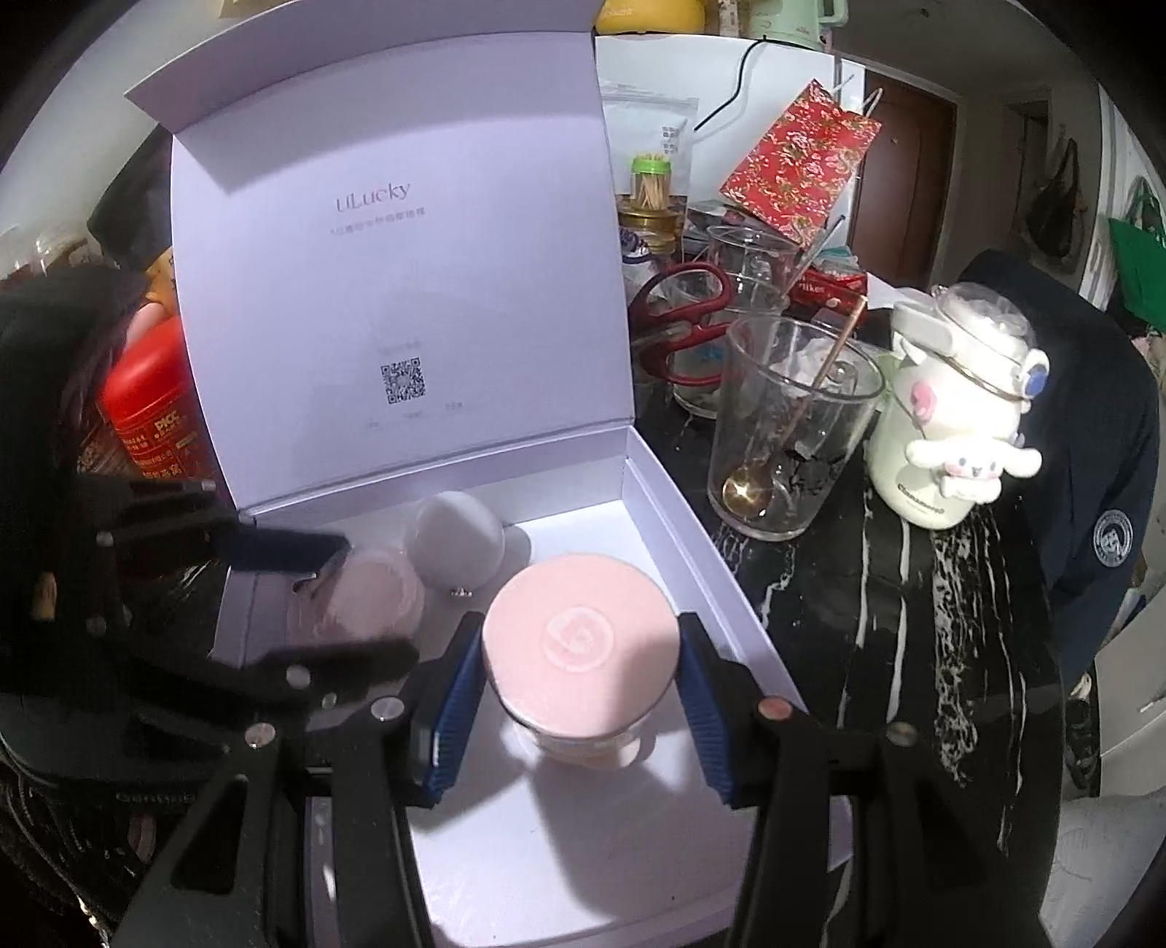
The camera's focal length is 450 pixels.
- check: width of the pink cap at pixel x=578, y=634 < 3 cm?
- no
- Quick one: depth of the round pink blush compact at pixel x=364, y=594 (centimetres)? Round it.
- about 15 cm
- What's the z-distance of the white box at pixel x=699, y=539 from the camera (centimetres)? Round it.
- about 19 cm
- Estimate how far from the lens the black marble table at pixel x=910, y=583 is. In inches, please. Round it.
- about 9 in
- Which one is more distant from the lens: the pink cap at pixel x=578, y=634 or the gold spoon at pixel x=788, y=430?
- the gold spoon
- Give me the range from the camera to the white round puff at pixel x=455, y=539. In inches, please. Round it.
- about 8 in
